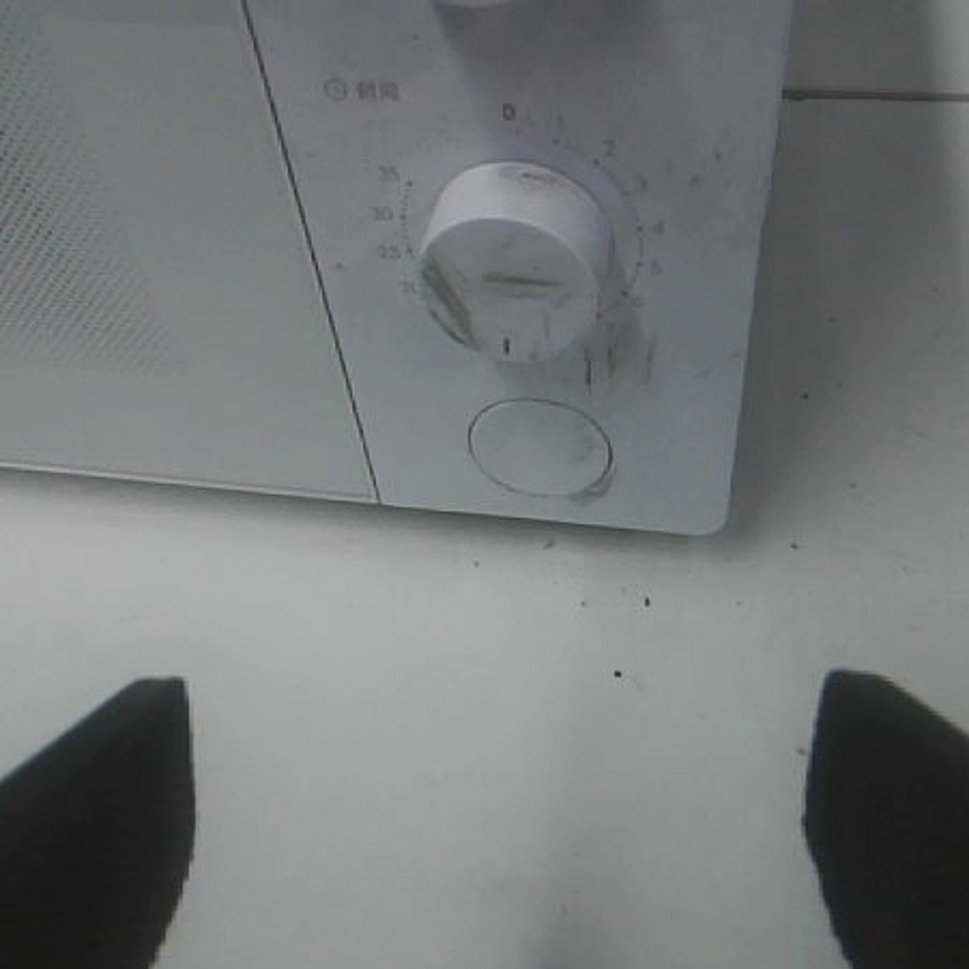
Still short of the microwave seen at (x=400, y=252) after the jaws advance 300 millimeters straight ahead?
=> No
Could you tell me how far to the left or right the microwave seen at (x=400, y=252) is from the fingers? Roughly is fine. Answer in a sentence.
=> My estimate is 18 millimeters to the left.
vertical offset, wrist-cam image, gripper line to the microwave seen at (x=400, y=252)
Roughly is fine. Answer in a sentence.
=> Offset is 35 millimeters up.
